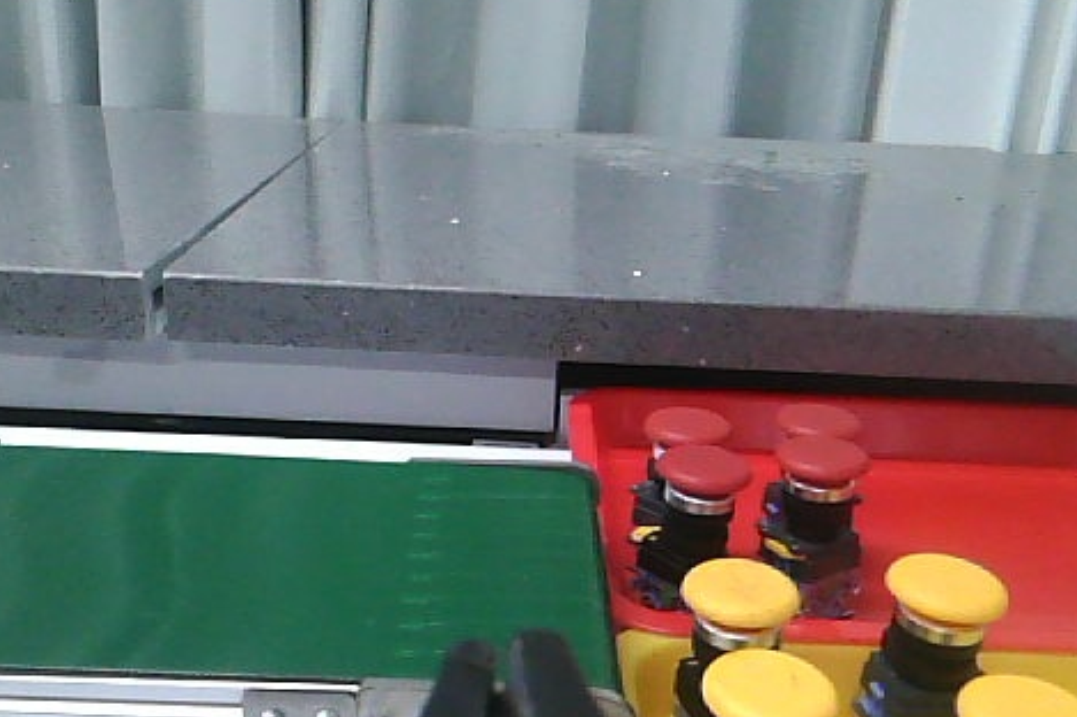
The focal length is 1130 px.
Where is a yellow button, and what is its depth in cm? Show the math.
Pixel: (768, 695)
Edges: (704, 688), (834, 703)
Size in the image = sqrt((834 - 704)^2 + (703 - 688)^2) = 131 px
True size ≈ 3.6 cm
Distance from the camera = focal length * true size / size in the image = 1130 * 3.6 / 131 = 31.1 cm
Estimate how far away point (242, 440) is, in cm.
65.4
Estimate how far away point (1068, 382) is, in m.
0.611
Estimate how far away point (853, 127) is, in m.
1.194
